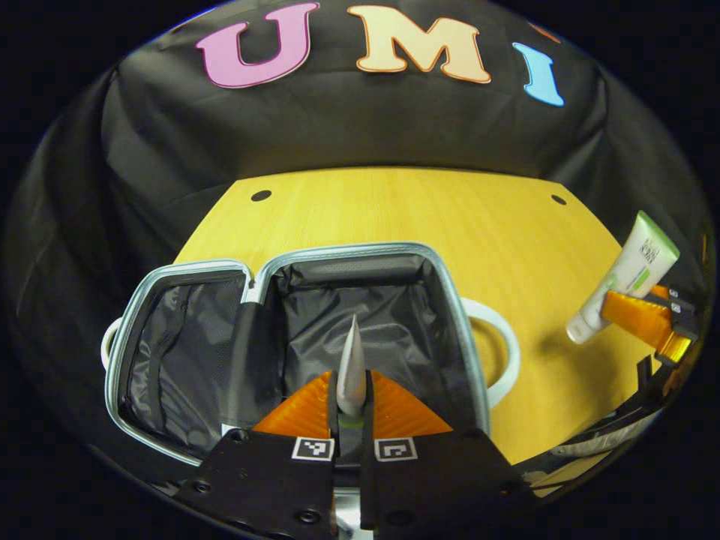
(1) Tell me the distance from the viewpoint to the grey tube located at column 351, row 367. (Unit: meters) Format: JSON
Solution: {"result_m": 0.105}
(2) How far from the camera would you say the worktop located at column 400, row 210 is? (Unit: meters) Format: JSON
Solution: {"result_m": 0.486}
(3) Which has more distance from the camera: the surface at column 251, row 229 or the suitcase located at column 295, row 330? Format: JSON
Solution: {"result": "surface at column 251, row 229"}
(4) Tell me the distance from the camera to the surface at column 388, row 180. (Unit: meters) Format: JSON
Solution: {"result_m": 0.578}
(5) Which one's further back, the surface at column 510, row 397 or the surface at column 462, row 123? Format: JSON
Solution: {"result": "surface at column 462, row 123"}
